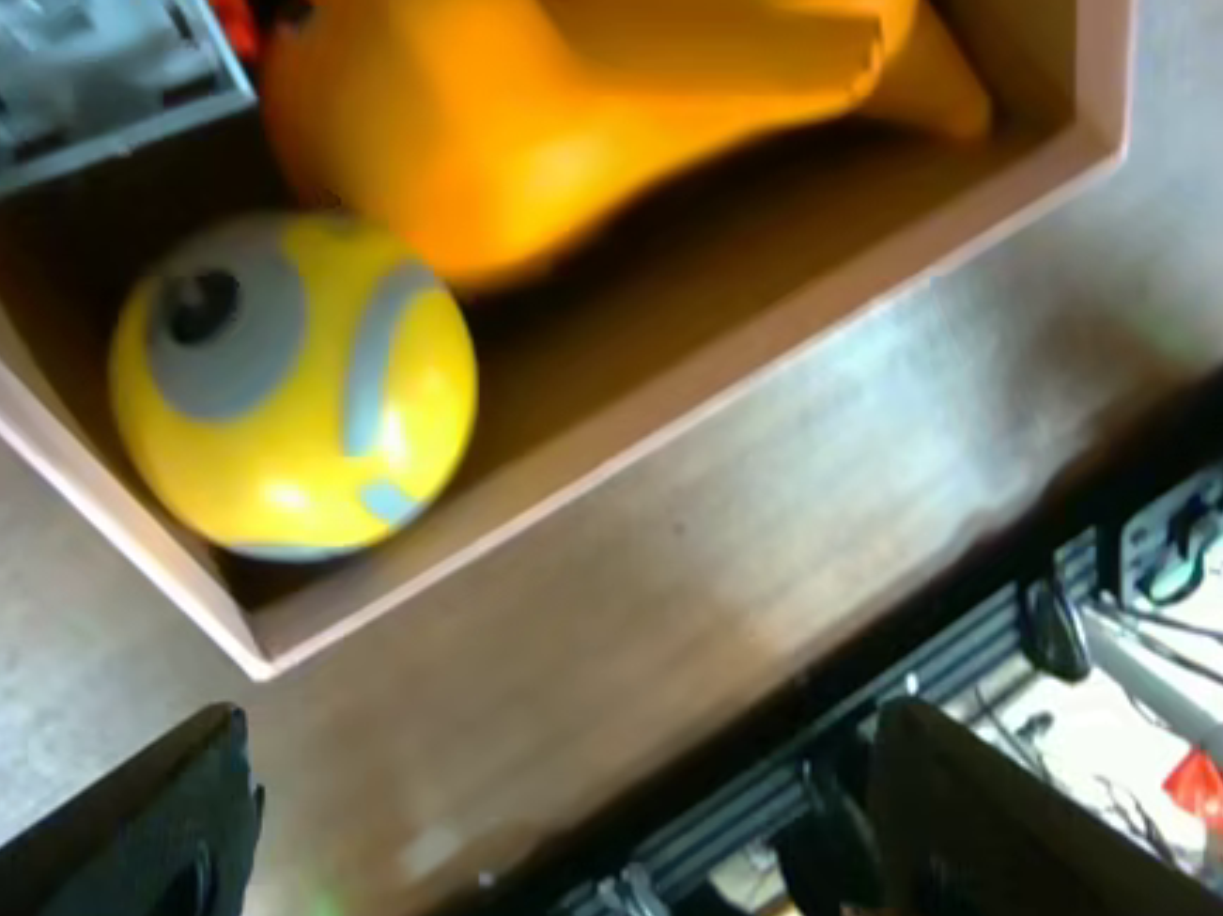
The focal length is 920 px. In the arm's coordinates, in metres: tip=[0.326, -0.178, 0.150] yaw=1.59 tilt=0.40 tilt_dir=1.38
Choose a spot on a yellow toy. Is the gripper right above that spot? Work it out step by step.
Yellow toy: at (291, 348)
Spot straight below the gripper: (424, 463)
Offset right in the picture: about -0.017 m
Offset up in the picture: about 0.021 m
Picture right, in the arm's axes = (cos(yaw), sin(yaw)) = (cos(1.59), sin(1.59)) = (-0.019, 1.000)
Picture up, in the arm's axes = (-sin(yaw), cos(yaw)) = (-1.000, -0.019)
Move = offset right * picture right + offset up * picture up = -0.017 * (-0.019, 1.000) + 0.021 * (-1.000, -0.019) = (-0.021, -0.017) m
Goal = tip + move = (0.326, -0.178) + (-0.021, -0.017) = (0.305, -0.195) m
Length of the move = sqrt((-0.021)^2 + (-0.017)^2) = 0.027 m
Lined up (within 0.02 m)? 0.027 >= 0.02, so no
